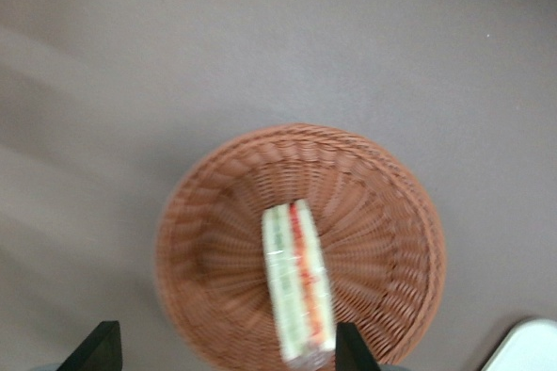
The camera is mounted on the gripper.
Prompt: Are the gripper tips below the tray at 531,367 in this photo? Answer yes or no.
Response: No.

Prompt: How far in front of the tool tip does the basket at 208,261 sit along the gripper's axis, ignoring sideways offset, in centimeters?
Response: Estimated 25.3cm.

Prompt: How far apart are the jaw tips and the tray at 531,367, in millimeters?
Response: approx 447mm

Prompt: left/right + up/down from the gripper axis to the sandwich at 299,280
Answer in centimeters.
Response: Move the gripper 5.1cm to the right and 3.9cm down.

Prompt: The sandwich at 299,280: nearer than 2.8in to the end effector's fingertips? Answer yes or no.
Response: No

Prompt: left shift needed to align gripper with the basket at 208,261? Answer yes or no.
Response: Yes

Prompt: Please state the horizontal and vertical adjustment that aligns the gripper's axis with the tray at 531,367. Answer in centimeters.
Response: To line the gripper up with the tray at 531,367 in its own frame, it should move 33.5cm to the right and 17.5cm down.

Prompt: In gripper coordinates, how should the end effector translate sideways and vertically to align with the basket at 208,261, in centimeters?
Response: The sideways and vertical offset from the gripper's axis to the basket at 208,261 is 4.4cm to the left and 4.9cm down.

